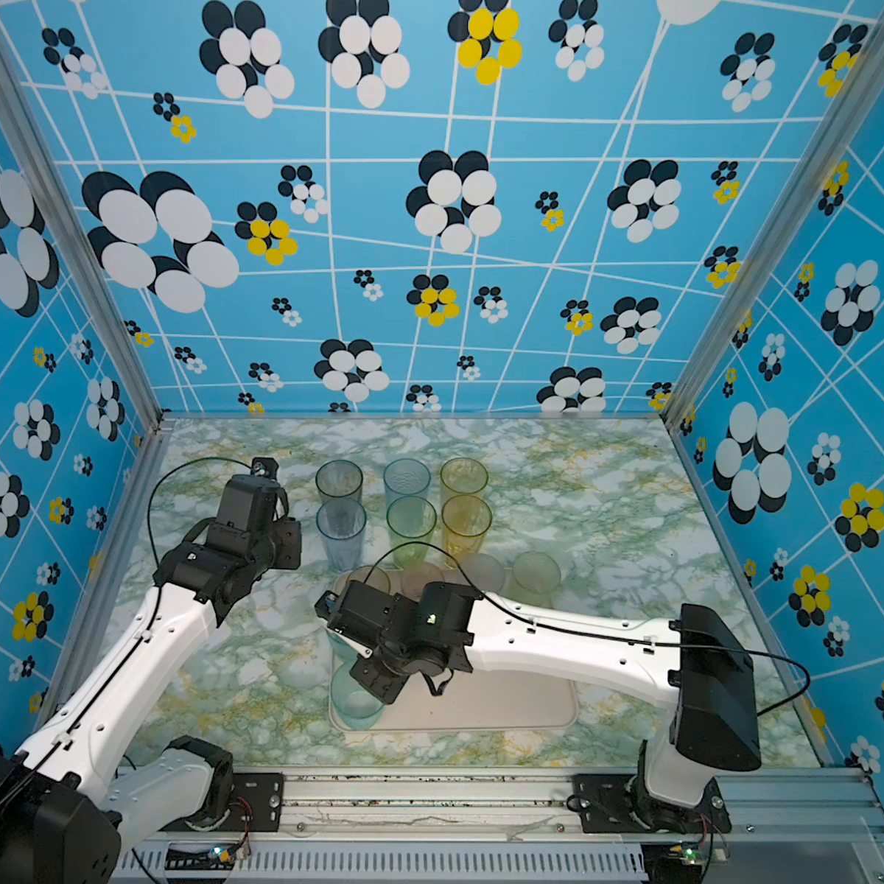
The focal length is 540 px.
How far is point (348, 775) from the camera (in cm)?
78.7
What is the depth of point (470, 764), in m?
0.789
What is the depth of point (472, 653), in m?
0.509
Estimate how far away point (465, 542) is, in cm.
88.5
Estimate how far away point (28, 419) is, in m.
0.849
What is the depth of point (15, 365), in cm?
80.6
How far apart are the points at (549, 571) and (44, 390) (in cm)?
87.4
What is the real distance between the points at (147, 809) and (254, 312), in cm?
83.8
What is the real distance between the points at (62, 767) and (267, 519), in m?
0.293
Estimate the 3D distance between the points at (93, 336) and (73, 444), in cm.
22.4
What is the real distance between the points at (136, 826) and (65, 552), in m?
0.559
